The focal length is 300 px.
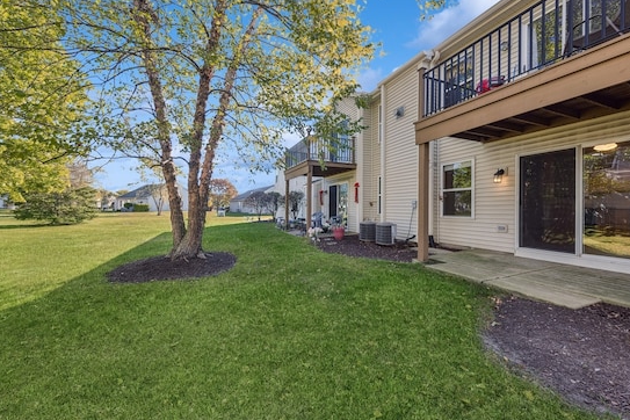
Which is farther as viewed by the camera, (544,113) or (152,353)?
(544,113)

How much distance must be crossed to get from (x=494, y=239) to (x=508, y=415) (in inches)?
226

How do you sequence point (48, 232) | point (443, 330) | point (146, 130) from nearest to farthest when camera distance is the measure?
point (443, 330), point (146, 130), point (48, 232)

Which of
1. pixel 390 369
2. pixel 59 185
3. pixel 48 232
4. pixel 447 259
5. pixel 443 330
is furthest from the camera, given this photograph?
pixel 48 232

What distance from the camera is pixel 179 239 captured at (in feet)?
22.3

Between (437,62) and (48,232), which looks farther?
(48,232)

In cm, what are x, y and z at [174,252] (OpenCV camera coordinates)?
(-318, 95, 671)

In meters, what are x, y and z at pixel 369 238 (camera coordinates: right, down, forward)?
(1.68, 0.89, 9.54)

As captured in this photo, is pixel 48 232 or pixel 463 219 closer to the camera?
pixel 463 219

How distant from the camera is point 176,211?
6831 mm

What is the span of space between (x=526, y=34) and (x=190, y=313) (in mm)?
8215

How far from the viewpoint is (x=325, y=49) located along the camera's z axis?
5530 mm

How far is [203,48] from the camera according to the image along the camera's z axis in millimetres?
5316

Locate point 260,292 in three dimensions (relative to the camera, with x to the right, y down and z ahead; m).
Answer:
(-0.86, 1.28, 4.67)

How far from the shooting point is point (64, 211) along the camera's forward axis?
17932 mm

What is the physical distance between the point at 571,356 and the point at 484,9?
7.10 meters

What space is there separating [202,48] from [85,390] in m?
5.07

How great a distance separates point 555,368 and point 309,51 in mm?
5507

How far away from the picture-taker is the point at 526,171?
6458 mm

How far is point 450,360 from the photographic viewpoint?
9.37 feet

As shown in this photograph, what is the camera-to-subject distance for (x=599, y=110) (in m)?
5.11

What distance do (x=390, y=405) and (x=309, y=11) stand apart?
16.7 feet

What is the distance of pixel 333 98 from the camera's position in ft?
20.1
